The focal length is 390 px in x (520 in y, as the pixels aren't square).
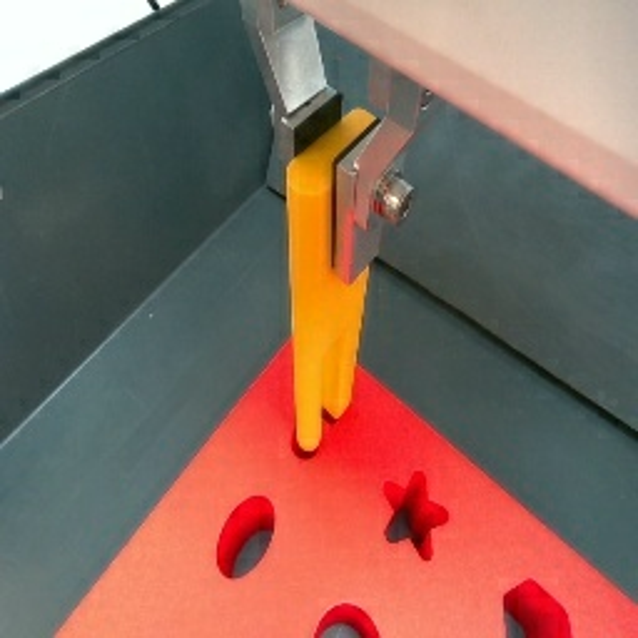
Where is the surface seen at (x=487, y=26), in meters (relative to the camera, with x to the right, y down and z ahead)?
(0.030, -0.037, 0.065)

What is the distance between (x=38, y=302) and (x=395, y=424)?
0.874ft

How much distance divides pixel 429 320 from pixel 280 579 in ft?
0.709

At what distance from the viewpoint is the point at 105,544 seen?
25.7 centimetres

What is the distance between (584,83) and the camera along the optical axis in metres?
0.060

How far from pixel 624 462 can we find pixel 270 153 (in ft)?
1.250

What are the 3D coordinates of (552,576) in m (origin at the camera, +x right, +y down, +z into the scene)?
(0.127, 0.103, 0.204)

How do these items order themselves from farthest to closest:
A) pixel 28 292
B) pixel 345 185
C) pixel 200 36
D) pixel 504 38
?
pixel 200 36 → pixel 28 292 → pixel 345 185 → pixel 504 38

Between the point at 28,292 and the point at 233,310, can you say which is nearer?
the point at 28,292

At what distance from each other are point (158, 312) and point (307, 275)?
24.6 cm

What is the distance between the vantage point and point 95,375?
0.320m

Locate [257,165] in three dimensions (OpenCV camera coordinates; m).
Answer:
(-0.059, -0.125, 0.423)

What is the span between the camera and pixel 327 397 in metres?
0.226

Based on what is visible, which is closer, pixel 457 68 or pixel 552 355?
pixel 457 68

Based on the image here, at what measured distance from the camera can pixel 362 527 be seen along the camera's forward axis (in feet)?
0.708

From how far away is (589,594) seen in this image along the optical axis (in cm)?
20.0

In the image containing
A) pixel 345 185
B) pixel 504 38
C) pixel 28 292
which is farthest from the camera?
pixel 28 292

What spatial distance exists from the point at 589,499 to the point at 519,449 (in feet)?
0.161

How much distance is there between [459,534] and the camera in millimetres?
214

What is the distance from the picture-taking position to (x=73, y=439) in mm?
293

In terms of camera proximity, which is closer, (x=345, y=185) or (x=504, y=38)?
(x=504, y=38)

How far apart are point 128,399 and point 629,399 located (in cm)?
38.5

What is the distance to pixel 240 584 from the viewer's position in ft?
0.661
